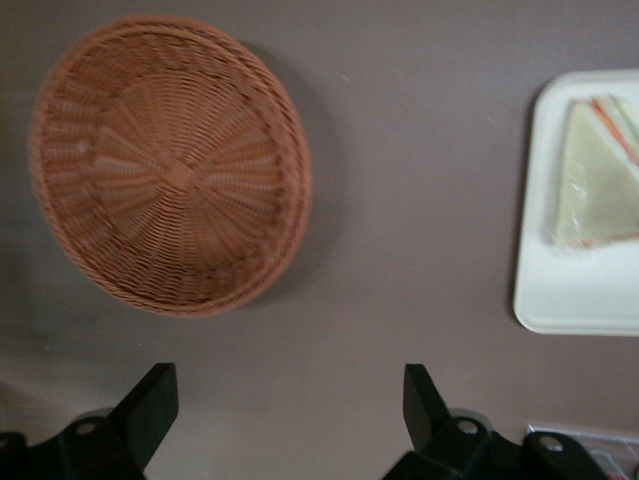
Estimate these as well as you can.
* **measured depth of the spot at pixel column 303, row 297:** 18.1 inches
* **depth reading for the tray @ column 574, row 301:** 16.7 inches
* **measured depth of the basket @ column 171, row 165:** 16.6 inches
